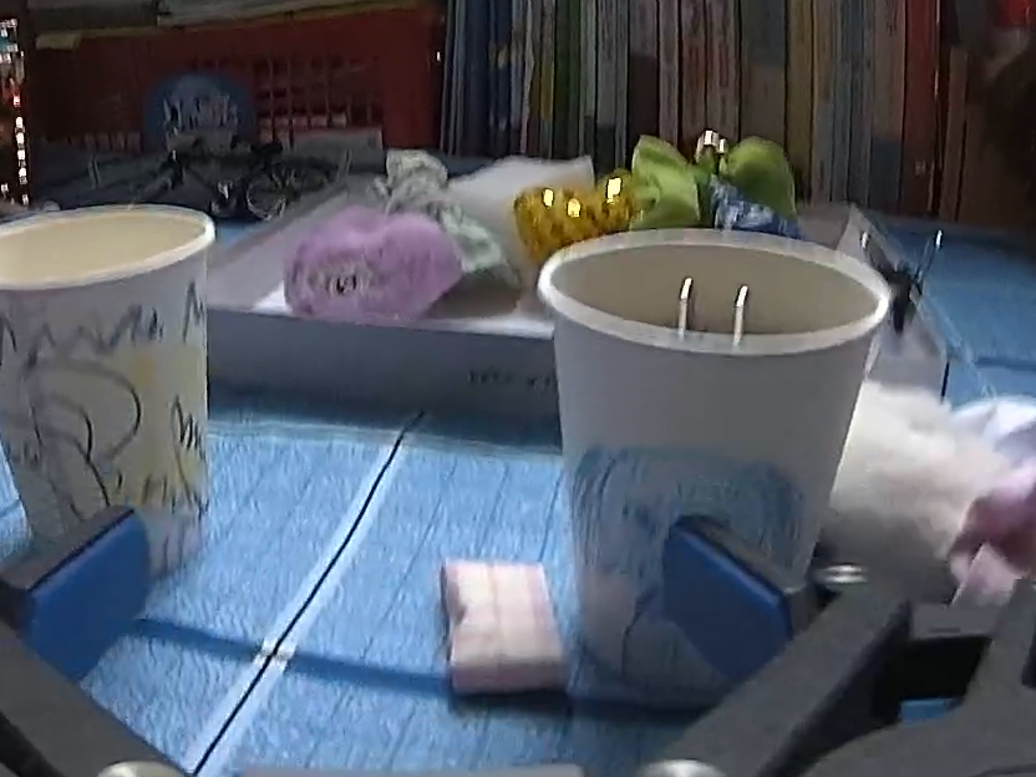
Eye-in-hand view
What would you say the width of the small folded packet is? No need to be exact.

Around 3 centimetres across.

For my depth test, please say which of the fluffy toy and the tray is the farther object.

The tray sits farther back.

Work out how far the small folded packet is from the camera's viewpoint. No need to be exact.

It's roughly 21 centimetres from the lens.

